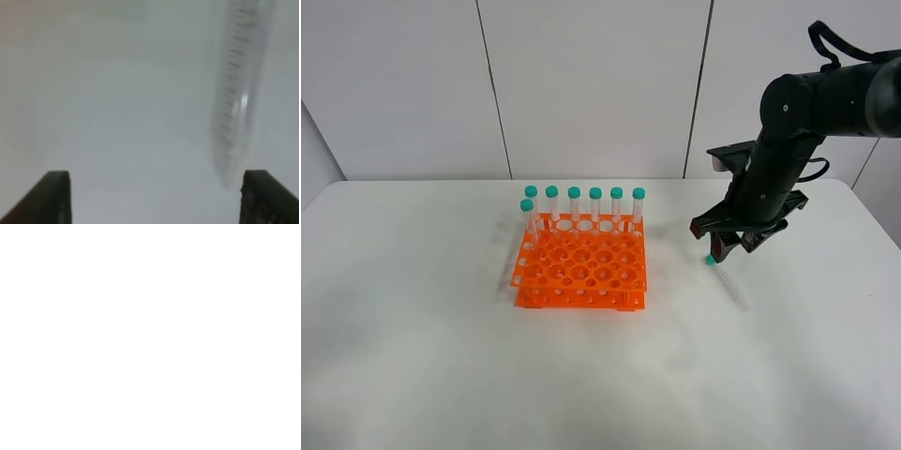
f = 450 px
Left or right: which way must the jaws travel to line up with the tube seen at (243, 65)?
right
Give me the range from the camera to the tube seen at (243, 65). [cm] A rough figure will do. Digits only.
22
